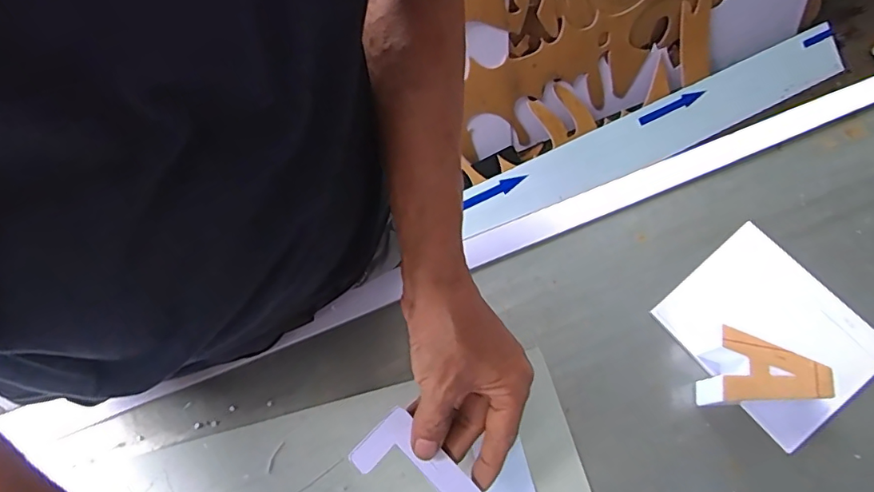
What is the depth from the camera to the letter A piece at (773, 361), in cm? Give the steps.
Edges: (695, 385), (833, 376)
True size parallel to the image plane ≈ 10.9 cm
Apparent size = √((833 − 695)² + (385 − 376)²) = 138 px
Focal length ≈ 520 px
Distance from the camera = focal length × true size ÷ apparent size = 520 × 10.9 ÷ 138 = 41.1 cm
